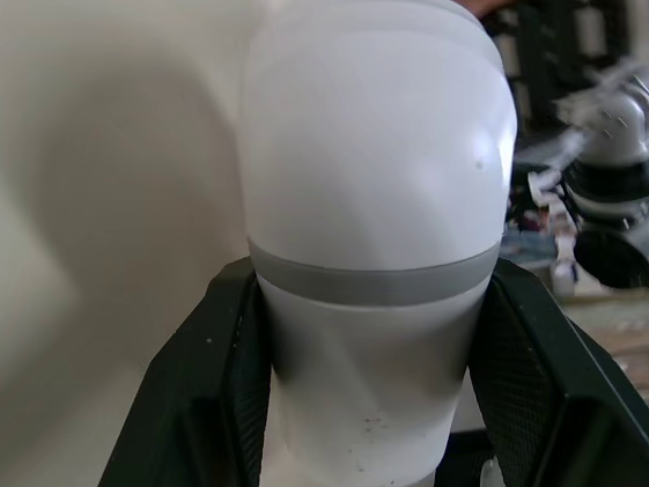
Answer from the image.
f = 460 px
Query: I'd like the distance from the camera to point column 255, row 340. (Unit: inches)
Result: 3.0 in
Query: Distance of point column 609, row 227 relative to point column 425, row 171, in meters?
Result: 0.325 m
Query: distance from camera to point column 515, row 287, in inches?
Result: 2.9 in
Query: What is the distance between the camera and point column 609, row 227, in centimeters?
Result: 32.5 cm
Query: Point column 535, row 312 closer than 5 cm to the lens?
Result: No
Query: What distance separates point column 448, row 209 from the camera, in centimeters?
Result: 6.3 cm
